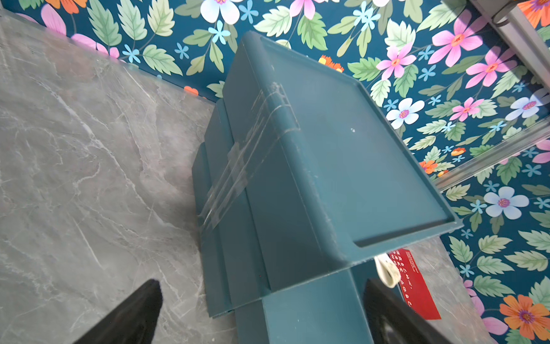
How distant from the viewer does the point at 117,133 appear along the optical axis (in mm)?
316

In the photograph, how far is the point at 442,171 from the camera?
0.748 meters

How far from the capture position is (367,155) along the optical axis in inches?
7.66

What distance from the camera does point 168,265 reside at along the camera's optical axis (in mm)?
260

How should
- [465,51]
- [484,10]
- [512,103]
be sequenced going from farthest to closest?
[512,103] > [465,51] > [484,10]

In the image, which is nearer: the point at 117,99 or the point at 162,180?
the point at 162,180

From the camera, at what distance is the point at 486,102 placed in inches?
21.54

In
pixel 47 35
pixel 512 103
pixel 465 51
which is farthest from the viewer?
pixel 512 103

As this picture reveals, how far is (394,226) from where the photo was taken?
0.154 metres

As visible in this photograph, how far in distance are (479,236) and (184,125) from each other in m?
0.883

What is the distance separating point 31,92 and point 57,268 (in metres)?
0.244

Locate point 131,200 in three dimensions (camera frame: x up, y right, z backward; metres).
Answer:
(-0.036, -0.195, -0.277)

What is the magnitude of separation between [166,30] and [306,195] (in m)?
0.433

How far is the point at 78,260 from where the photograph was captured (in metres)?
0.219

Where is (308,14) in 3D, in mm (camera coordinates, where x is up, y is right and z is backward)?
(273, 61, -388)

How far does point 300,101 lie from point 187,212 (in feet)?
0.749

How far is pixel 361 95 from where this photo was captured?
0.901 ft

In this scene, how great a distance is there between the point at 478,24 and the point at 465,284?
2.189 ft

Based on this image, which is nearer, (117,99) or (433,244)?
(117,99)

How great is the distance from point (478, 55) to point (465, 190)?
43.8 centimetres

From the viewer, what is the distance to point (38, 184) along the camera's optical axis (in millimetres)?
234

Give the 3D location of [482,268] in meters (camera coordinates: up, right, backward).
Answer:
(-0.266, 0.612, -0.642)

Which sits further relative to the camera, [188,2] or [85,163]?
[188,2]
